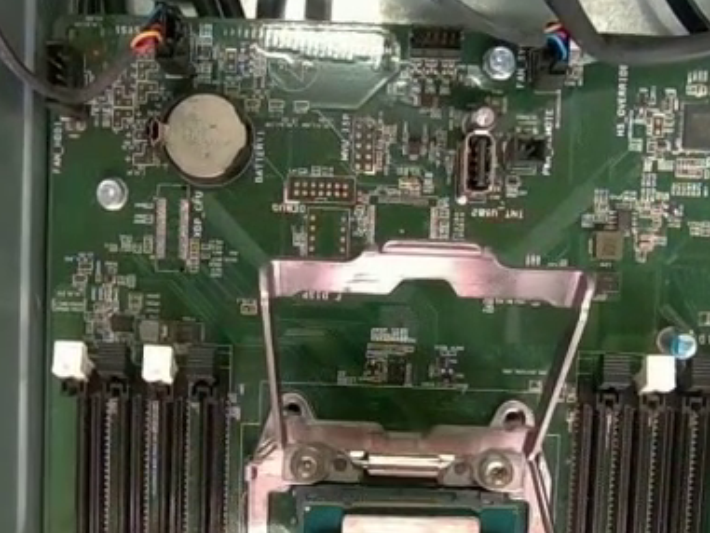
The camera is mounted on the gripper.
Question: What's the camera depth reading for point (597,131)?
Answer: About 7 in.

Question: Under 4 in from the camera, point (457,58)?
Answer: no

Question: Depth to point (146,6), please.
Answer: Somewhere near 8 in.

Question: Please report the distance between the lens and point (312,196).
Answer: Around 7 in.

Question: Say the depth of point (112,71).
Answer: About 7 in from the camera.

